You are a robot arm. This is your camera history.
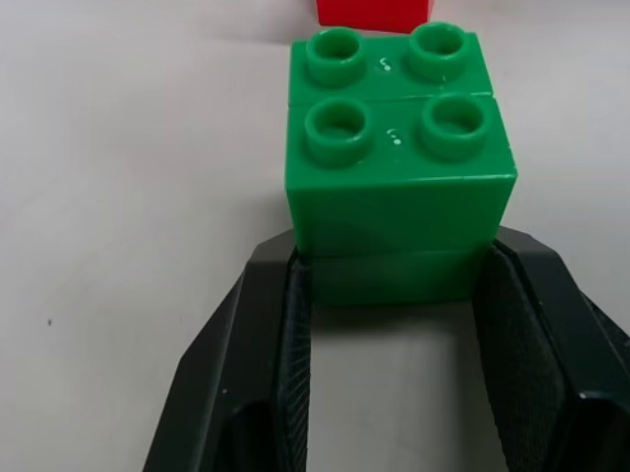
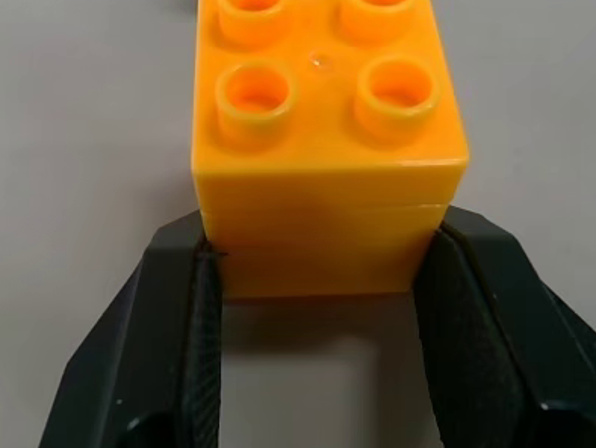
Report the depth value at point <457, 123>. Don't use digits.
Eight centimetres
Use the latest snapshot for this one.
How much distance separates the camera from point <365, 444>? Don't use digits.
Eight centimetres
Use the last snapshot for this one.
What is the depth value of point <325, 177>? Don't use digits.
Seven centimetres
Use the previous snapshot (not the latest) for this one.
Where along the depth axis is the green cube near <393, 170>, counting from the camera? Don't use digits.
Seven centimetres
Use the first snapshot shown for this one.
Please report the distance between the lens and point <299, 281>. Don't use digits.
Nine centimetres
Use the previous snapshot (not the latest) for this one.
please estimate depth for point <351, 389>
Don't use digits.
Eight centimetres
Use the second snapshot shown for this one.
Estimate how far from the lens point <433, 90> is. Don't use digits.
Seven centimetres
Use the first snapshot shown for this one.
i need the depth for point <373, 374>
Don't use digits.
Eight centimetres
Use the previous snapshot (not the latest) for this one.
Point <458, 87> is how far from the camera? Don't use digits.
Eight centimetres
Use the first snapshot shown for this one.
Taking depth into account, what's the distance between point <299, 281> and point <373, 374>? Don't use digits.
Two centimetres
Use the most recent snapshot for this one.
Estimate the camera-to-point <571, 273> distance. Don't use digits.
Nine centimetres
